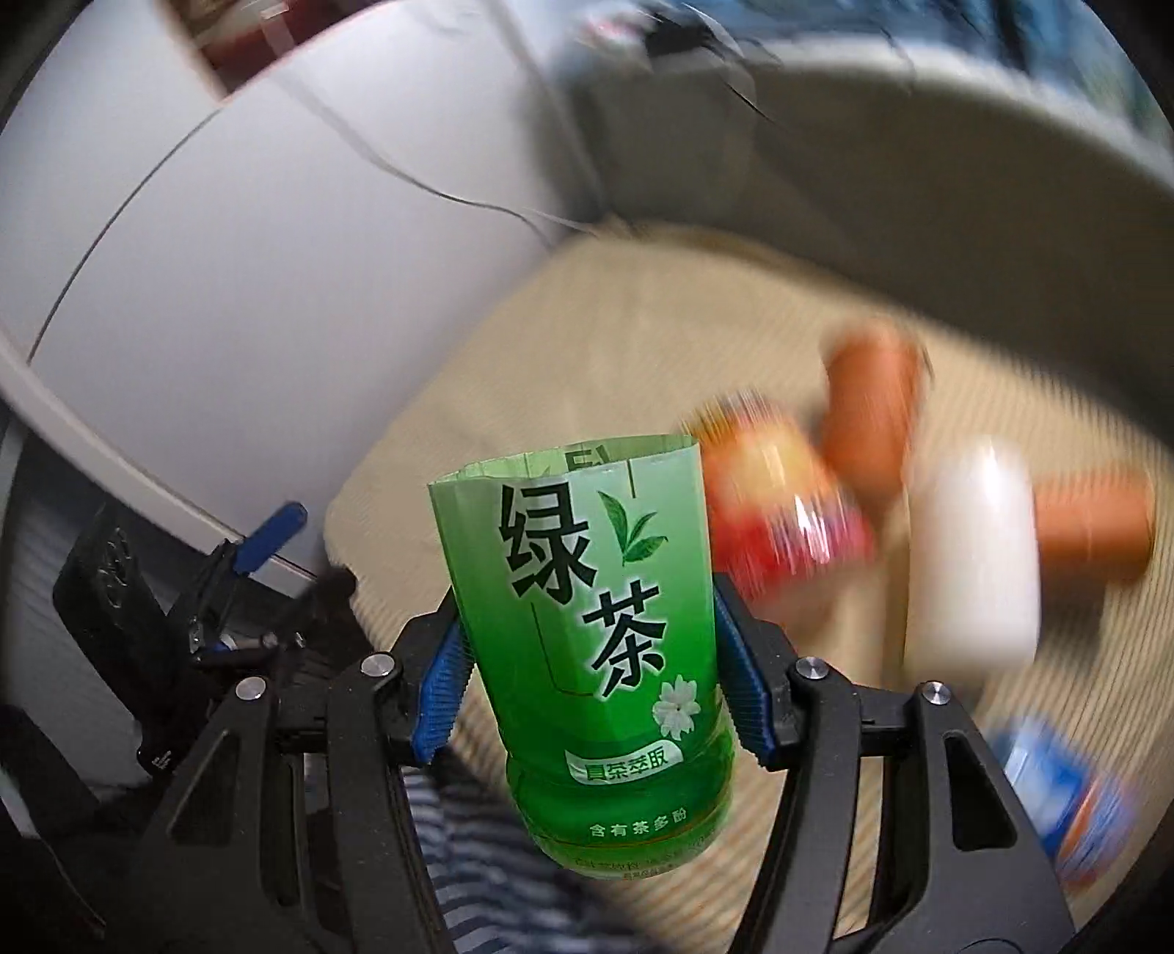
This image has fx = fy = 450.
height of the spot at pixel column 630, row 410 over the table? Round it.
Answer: 0 cm
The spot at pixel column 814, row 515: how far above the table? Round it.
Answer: 8 cm
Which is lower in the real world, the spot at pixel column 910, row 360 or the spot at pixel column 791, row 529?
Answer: the spot at pixel column 910, row 360
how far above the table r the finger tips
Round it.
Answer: 12 cm
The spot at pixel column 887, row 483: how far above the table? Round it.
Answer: 4 cm
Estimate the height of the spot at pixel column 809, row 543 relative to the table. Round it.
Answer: 8 cm
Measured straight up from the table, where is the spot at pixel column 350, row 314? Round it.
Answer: 10 cm
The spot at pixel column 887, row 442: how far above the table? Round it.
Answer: 5 cm
